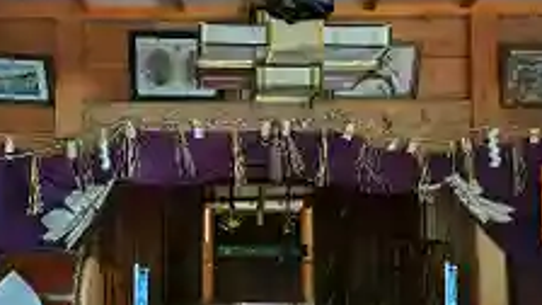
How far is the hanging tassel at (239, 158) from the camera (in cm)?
600.0
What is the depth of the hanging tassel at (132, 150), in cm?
596.1
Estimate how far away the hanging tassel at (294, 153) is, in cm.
604.7
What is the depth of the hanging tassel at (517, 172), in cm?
602.0
